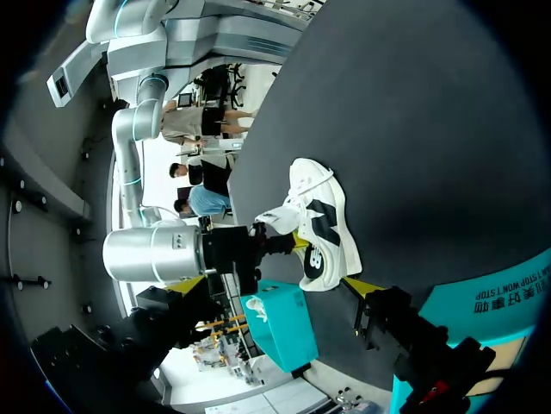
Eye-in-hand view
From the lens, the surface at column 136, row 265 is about 8.7 in away.
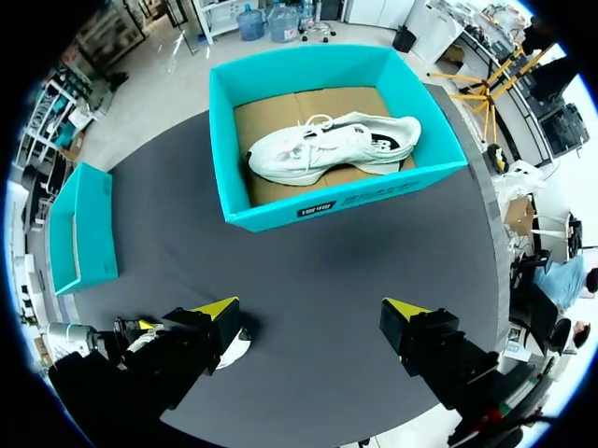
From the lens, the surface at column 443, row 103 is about 16.2 in away.
